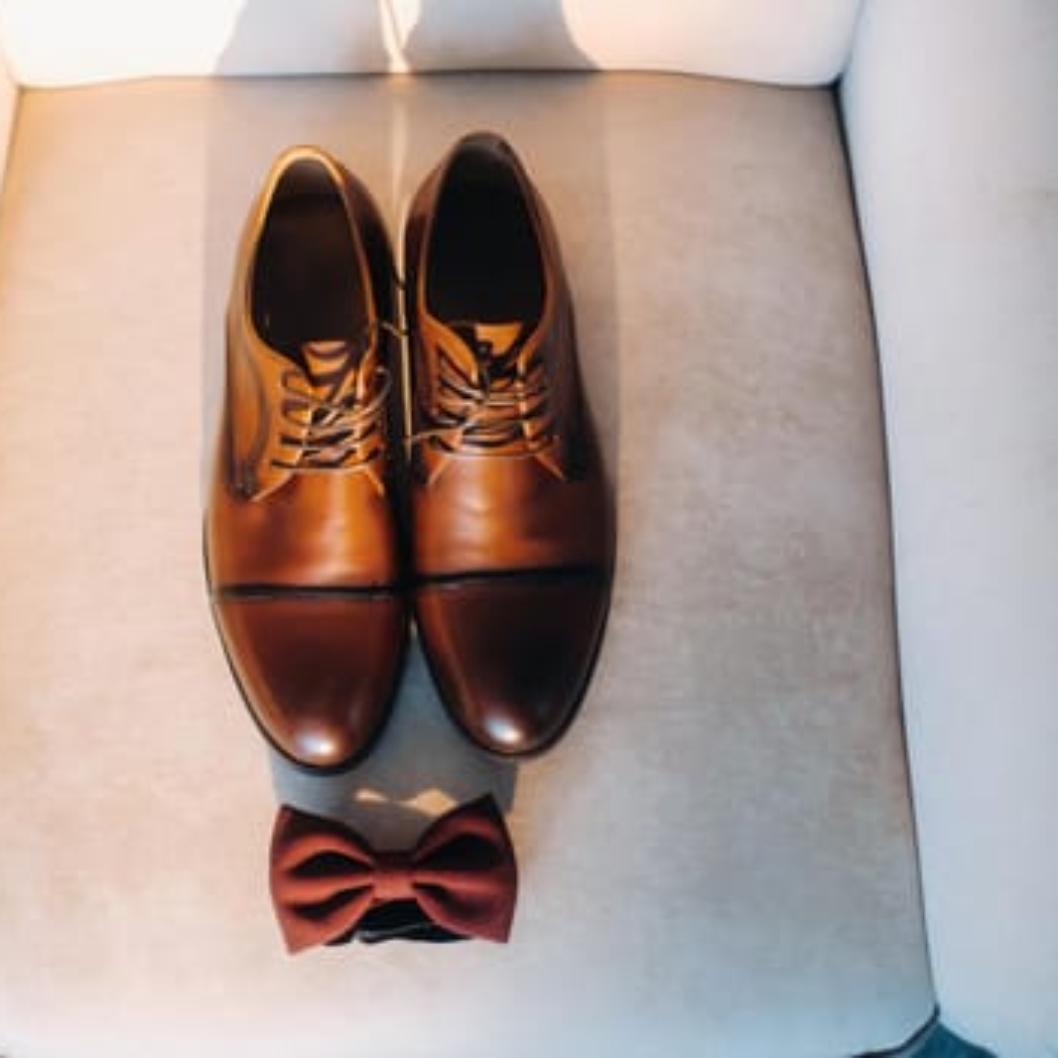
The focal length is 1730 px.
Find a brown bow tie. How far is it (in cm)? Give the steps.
Position in the image: (379, 881)
Edge pixels: (273, 881), (515, 872)
Size in pixels = sqrt((515 - 273)^2 + (881 - 872)^2) = 242 px
Actual size ≈ 11.0 cm
Depth = focal length * actual size / size in pixels = 1730 * 11.0 / 242 = 78.6 cm
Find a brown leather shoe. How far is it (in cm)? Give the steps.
Position in the image: (503, 454)
Edge pixels: (479, 134), (527, 751)
Size in pixels = sqrt((527 - 479)^2 + (751 - 134)^2) = 619 px
Actual size ≈ 29.8 cm
Depth = focal length * actual size / size in pixels = 1730 * 29.8 / 619 = 83.3 cm
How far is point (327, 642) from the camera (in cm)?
82.7
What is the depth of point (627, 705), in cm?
82.9
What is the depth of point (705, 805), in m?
0.814
